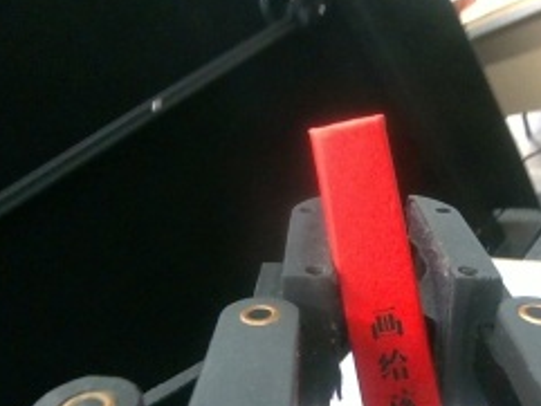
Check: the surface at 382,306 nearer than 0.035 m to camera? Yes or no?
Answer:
No.
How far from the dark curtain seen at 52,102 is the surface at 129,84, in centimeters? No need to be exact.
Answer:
About 18 cm.
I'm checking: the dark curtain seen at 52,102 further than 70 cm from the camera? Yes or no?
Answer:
Yes.
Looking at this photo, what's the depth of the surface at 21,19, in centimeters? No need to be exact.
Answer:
About 117 cm.
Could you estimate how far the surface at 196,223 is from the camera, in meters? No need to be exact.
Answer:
About 1.31 m.
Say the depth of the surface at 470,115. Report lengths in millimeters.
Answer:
About 1442 mm.
